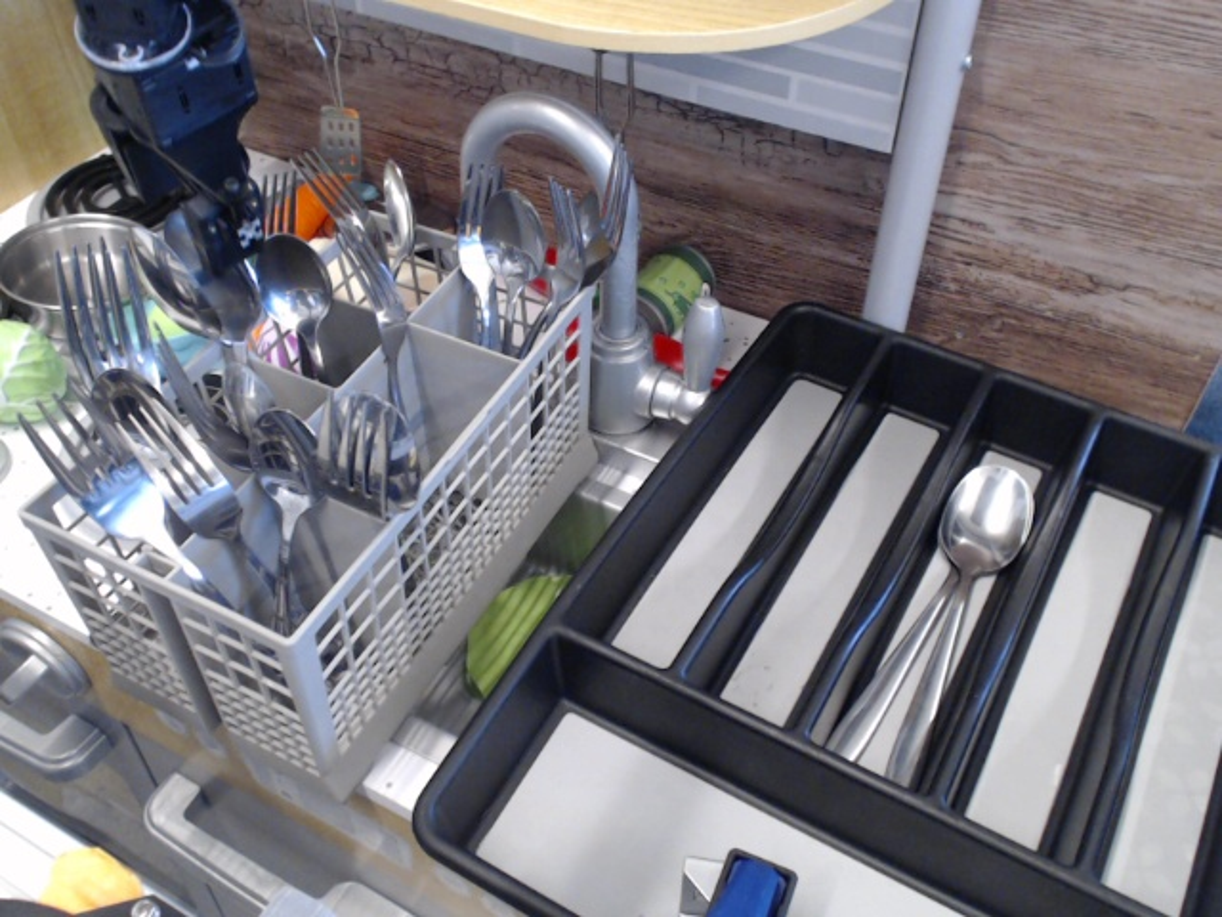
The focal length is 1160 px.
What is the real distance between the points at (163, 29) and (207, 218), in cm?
7.6
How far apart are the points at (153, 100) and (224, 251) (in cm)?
8.0
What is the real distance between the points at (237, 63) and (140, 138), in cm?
4.8
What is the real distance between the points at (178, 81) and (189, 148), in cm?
2.9
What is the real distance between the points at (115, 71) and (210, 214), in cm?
6.5
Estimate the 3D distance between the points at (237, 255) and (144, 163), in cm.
5.8
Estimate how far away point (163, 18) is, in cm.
40.1
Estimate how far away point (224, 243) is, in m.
0.489
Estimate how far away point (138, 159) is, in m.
0.501
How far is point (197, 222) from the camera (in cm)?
45.7
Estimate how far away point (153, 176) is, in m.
0.516
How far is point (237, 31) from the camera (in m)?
0.431
